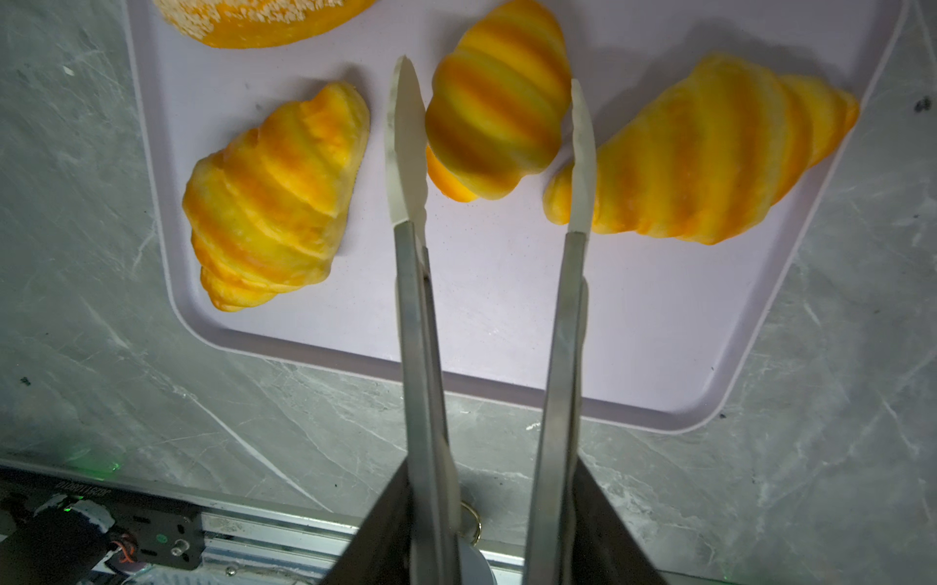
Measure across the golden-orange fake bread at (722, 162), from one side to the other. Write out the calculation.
True size ~ 7.3 cm
Edge pixels: (662, 94), (766, 212)
Size in pixels = sqrt((766 - 662)**2 + (212 - 94)**2) = 157 px
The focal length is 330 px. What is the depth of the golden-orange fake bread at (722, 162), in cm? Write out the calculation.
Depth = focal length * true size / size in pixels = 330 * 7.3 / 157 = 15.3 cm
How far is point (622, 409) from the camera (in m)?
0.24
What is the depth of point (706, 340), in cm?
22.2
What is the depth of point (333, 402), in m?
0.26
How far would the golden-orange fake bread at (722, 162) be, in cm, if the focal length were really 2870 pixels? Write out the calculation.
Depth = focal length * true size / size in pixels = 2870 * 7.3 / 157 = 133.4 cm
